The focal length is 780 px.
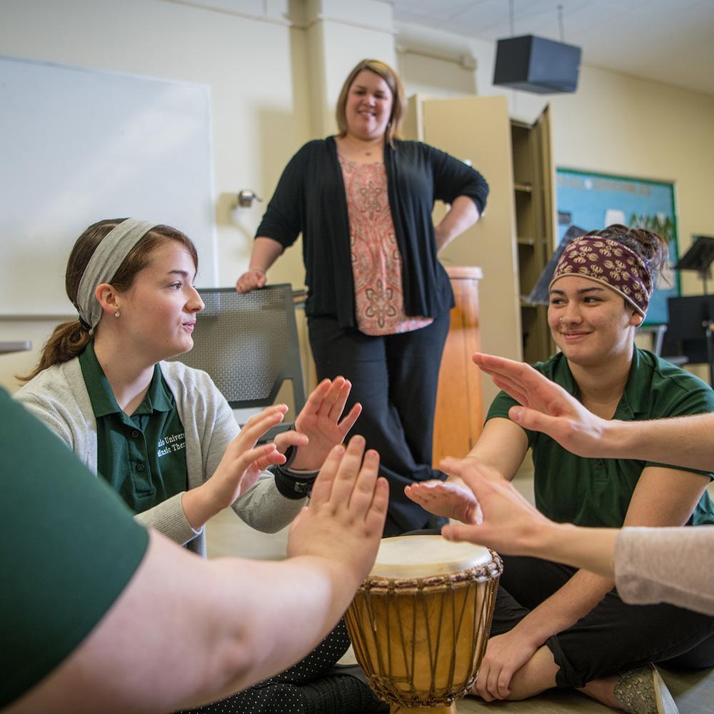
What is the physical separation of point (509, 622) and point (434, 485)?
1.97ft

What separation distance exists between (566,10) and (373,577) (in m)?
5.31

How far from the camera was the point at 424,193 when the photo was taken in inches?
115

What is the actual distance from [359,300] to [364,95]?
2.59 ft

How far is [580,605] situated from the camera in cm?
162

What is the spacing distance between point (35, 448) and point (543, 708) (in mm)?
1412

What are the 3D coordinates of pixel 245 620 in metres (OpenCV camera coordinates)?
(-0.10, 0.23, 0.68)

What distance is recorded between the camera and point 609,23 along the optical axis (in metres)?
5.87

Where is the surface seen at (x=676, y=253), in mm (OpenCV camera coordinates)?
(2972, -960, 7289)

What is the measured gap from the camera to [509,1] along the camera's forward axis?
17.6 ft

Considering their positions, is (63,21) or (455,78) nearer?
(63,21)

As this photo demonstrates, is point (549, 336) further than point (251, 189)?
Yes

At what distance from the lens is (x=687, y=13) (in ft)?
19.0

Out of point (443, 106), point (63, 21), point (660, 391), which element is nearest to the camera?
point (660, 391)

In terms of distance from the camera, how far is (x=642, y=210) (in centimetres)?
704

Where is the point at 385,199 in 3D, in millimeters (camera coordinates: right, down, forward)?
(103, -577, 2871)

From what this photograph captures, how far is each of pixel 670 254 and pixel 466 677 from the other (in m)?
6.63

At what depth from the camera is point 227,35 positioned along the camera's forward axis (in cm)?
457

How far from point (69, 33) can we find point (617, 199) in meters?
4.69

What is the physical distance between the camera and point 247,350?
10.0ft

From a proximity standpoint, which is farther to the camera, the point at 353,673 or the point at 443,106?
the point at 443,106

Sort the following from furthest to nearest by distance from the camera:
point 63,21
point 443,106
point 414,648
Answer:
1. point 443,106
2. point 63,21
3. point 414,648

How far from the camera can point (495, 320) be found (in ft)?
16.2
